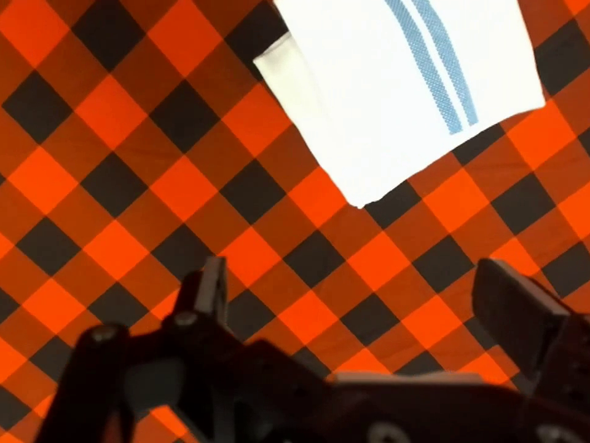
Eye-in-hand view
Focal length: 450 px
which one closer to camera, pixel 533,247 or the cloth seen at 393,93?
cloth seen at 393,93
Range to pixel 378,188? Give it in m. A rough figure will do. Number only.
0.36
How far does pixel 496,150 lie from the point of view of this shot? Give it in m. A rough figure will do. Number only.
0.37
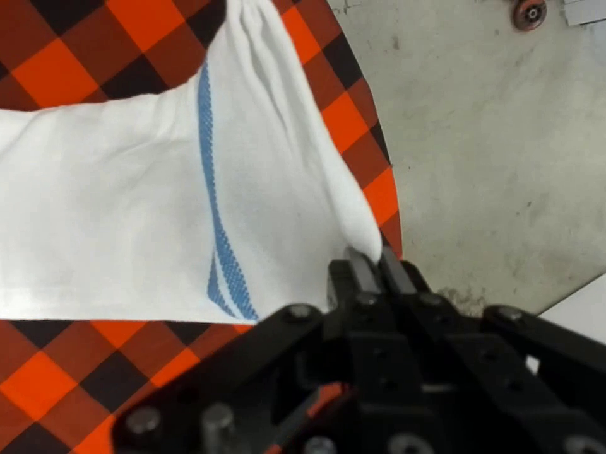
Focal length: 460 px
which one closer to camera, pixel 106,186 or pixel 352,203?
pixel 352,203
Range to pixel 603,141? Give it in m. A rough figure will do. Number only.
1.59
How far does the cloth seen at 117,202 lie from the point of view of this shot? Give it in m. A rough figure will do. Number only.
0.32
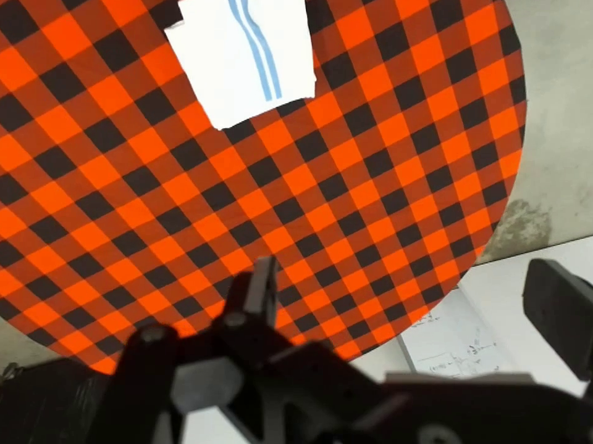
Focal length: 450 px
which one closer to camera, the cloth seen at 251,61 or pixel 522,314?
cloth seen at 251,61
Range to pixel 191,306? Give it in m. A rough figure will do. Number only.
0.81
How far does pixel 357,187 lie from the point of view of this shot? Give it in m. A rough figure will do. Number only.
0.73
